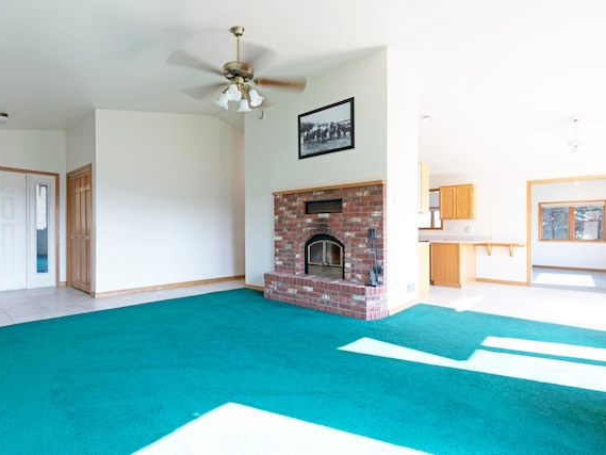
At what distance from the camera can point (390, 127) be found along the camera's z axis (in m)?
4.04

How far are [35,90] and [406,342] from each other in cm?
514

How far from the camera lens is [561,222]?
374 inches

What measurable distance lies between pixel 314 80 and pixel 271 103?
1165 millimetres

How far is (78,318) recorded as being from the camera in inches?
156

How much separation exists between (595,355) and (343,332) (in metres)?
2.07

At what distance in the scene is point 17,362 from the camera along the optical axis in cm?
265

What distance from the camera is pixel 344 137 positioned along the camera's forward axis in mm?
4332

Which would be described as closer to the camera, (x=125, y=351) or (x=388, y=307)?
(x=125, y=351)

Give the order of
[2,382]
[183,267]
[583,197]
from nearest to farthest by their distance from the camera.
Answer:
[2,382]
[183,267]
[583,197]

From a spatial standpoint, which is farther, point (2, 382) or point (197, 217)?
point (197, 217)

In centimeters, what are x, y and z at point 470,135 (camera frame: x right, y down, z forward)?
(279, -153, 581)

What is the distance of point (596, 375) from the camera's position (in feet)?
8.13

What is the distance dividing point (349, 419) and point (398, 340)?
1436 millimetres

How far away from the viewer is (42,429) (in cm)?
178

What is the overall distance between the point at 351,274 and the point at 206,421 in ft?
8.80

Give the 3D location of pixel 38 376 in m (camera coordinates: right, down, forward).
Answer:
(-1.88, 1.06, 2.41)

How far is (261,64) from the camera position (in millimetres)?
3712

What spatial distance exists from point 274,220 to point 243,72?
2595 mm

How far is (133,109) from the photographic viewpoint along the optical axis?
541 cm

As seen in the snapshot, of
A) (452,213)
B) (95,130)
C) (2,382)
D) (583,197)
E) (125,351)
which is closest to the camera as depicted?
(2,382)

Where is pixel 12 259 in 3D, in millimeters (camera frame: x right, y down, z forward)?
(-4916, 540, 5725)

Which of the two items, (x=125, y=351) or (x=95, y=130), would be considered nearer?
(x=125, y=351)
